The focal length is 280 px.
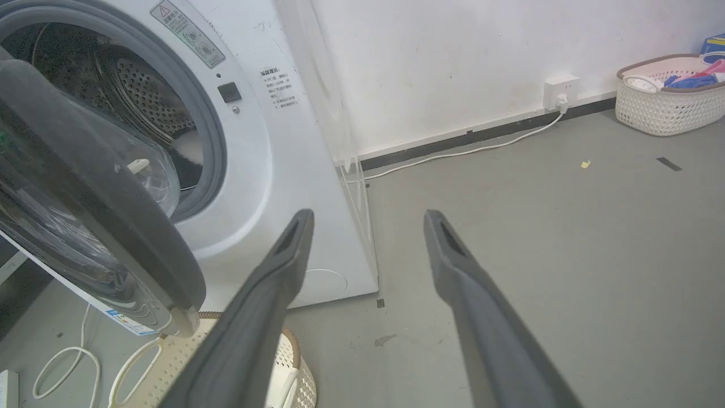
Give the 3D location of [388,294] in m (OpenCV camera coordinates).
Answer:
(0.063, 0.208, 0.621)

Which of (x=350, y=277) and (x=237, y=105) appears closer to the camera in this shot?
(x=237, y=105)

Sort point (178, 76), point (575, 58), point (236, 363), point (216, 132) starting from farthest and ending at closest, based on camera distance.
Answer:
point (575, 58) > point (216, 132) > point (178, 76) > point (236, 363)

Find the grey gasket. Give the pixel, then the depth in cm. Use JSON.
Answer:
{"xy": [212, 142], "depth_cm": 38.8}

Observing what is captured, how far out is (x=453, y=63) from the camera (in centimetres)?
82.5

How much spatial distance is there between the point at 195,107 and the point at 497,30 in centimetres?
82.7

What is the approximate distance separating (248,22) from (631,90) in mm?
1045

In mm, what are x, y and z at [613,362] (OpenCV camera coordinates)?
(404, 258, 419)

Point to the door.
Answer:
(101, 215)

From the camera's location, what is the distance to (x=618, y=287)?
0.500 m

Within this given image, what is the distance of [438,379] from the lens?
470 millimetres

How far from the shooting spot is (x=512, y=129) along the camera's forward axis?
0.942m

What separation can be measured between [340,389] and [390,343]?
0.122m

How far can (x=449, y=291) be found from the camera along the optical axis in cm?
8.5

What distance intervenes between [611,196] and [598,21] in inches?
20.94

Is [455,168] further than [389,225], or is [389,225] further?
[455,168]

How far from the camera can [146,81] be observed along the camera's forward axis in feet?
2.038

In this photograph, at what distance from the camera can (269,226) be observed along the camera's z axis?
0.461 m

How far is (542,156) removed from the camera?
32.79 inches
